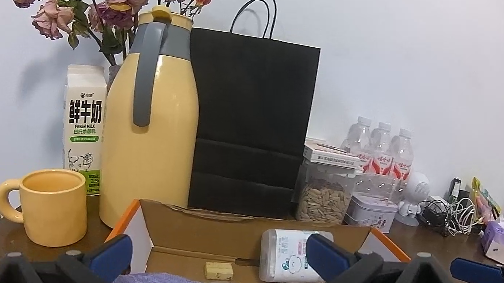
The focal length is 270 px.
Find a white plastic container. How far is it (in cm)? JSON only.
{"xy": [283, 255], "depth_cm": 29.4}
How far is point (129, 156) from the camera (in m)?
0.34
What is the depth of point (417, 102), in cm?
55.6
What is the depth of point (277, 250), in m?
0.30
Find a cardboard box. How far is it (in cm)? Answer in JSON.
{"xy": [175, 240], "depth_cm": 33.7}
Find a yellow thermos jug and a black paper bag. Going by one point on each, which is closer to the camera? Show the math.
Yellow thermos jug: pixel (151, 120), depth ≈ 32.6 cm
Black paper bag: pixel (254, 84), depth ≈ 46.1 cm
Compare the depths: 32.6 < 46.1
Closer to the camera: yellow thermos jug
